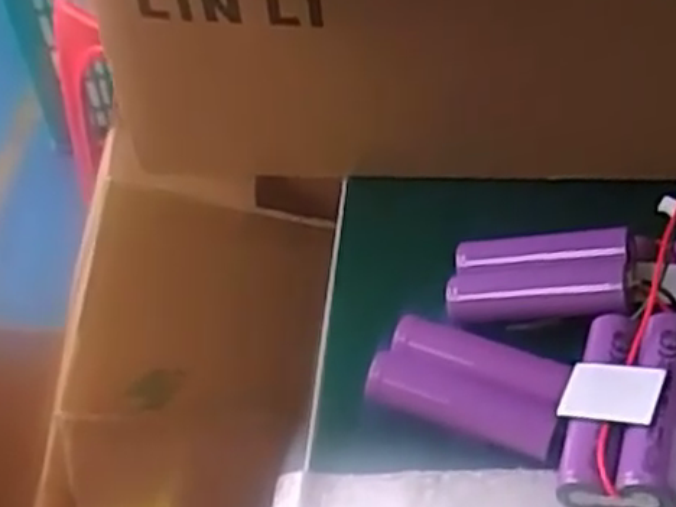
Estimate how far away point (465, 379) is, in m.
0.320
